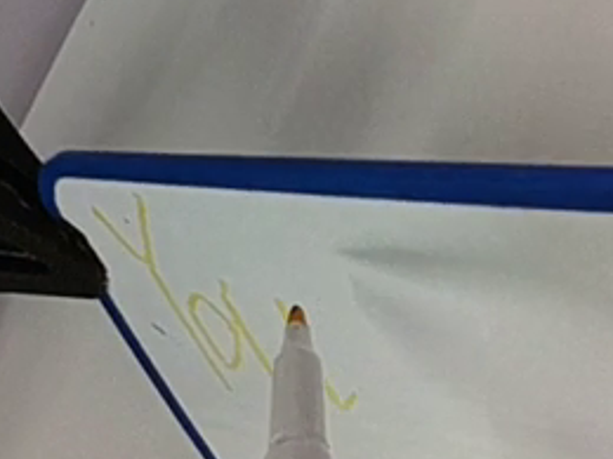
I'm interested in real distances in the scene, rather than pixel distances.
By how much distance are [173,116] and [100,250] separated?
325 millimetres

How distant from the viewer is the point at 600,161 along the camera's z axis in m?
0.335

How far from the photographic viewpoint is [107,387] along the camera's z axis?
465mm

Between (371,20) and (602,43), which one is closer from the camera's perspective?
(602,43)

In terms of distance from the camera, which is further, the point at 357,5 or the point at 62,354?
the point at 62,354

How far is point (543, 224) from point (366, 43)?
1.115 ft

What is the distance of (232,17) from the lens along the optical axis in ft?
1.737

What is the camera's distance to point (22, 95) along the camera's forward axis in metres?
0.673

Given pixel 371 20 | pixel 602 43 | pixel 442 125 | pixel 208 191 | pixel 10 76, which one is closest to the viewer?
pixel 208 191

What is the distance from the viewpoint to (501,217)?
4.92 inches

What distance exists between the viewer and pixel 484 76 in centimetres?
38.6

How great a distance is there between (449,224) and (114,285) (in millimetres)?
121

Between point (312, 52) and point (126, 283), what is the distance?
283 mm

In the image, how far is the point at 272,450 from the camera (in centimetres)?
11.4

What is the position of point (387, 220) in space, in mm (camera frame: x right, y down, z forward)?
(14, -2, 140)

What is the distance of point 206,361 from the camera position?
22.0 cm

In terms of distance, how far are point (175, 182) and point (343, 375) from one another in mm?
59

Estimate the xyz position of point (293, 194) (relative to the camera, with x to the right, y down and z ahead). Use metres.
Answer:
(-0.002, -0.007, 0.150)

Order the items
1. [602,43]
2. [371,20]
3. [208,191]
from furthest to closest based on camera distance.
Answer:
[371,20] > [602,43] > [208,191]

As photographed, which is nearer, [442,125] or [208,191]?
[208,191]

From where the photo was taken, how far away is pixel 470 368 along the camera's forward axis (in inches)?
6.16

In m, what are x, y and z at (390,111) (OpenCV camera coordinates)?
(0.043, -0.061, 0.415)

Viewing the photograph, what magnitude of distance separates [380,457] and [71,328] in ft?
1.140
